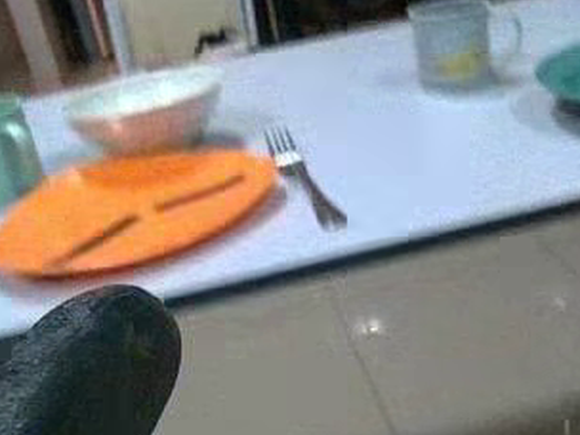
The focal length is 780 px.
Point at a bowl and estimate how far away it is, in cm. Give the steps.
Pixel: (149, 113)
Edge pixels: (68, 122), (214, 104)
Apparent size = √((214 - 68)² + (122 - 104)²) = 147 px
Actual size ≈ 12.6 cm
Distance = focal length · actual size / apparent size = 780 · 12.6 / 147 = 66.9 cm
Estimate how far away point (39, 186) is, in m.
0.665
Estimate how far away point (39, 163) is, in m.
0.672
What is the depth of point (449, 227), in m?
0.518
